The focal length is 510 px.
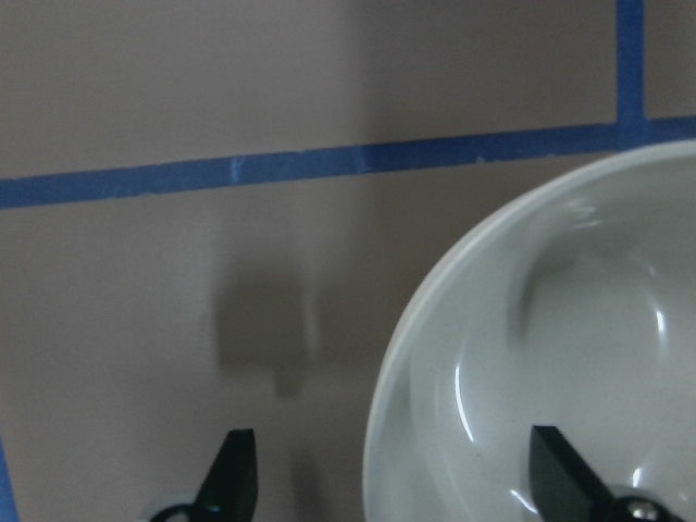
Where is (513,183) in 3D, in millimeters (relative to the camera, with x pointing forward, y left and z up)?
(181, -56, 27)

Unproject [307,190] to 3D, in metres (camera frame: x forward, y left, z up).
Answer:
(0.177, 0.017, 0.024)

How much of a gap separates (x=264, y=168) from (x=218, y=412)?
0.304 ft

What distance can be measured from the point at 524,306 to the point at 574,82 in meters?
0.079

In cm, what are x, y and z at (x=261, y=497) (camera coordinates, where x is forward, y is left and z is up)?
(19.7, 3.7, -9.2)

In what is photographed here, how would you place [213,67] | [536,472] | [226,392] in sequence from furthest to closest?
[226,392], [213,67], [536,472]

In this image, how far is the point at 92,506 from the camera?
19.3cm

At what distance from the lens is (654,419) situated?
186 mm

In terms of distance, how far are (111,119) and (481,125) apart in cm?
12.5

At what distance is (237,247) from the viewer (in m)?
0.180

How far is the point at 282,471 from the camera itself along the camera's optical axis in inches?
7.70

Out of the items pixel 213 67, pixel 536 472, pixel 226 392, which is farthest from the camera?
pixel 226 392

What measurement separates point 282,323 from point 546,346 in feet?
0.310

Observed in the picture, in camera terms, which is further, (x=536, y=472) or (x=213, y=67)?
(x=213, y=67)

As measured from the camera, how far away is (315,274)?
0.600 feet

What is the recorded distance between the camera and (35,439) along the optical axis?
0.613ft

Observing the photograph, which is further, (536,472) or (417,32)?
(417,32)

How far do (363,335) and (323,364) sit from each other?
0.019m

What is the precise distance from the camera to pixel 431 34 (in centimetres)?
16.9

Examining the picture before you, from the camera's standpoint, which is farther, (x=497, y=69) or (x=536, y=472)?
(x=497, y=69)

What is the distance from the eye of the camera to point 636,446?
187 millimetres

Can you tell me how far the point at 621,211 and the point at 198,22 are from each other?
0.497 ft

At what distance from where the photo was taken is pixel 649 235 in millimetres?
170
